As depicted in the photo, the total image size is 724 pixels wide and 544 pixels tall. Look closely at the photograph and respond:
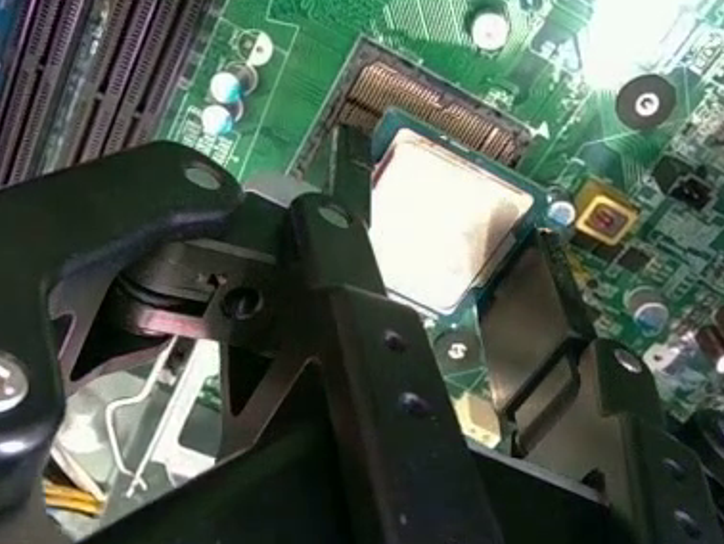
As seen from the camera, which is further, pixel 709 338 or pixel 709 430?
pixel 709 338

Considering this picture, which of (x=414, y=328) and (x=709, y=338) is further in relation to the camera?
(x=709, y=338)

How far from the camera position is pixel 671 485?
9.1 centimetres

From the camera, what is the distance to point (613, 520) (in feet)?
0.29

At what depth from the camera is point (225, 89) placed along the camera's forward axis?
151 millimetres

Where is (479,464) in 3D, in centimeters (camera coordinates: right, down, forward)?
(1.4, 2.3, 8.9)

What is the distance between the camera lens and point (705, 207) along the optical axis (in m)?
0.16

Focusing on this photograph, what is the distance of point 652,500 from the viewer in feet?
0.28

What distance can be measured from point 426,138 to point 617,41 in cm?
4.5

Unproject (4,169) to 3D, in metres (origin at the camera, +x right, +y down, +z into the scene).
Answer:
(-0.078, -0.022, 0.166)

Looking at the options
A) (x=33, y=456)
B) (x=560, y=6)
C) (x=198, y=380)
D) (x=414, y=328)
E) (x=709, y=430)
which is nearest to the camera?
(x=33, y=456)

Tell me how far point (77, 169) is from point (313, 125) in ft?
0.24

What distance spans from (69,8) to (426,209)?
79 mm

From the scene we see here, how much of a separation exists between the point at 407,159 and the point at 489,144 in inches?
1.04

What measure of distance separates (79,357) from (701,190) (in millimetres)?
126

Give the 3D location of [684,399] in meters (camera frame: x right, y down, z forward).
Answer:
(0.087, 0.034, 0.200)

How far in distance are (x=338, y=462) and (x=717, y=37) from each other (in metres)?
0.12

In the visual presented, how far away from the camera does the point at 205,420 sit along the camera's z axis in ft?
0.65

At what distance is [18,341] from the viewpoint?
0.07 m

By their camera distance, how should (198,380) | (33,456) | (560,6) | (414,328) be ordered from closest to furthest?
(33,456) < (414,328) < (560,6) < (198,380)

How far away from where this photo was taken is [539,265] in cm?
14.7

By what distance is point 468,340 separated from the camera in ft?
0.63
